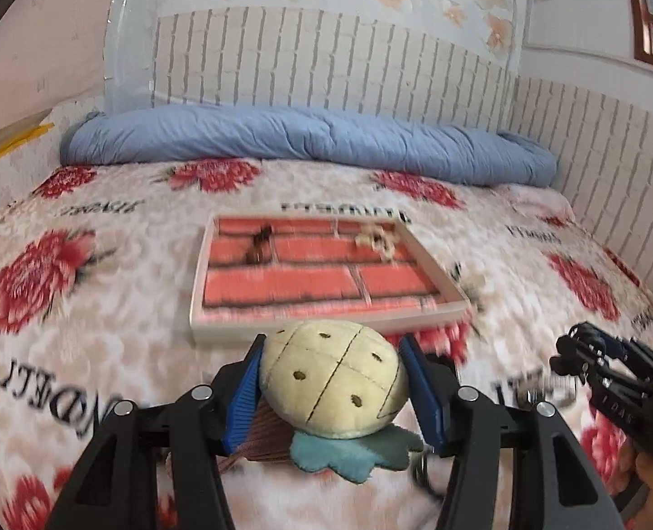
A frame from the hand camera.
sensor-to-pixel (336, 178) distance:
737 millimeters
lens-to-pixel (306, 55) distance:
958 millimeters
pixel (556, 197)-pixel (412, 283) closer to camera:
Pixel (412, 283)
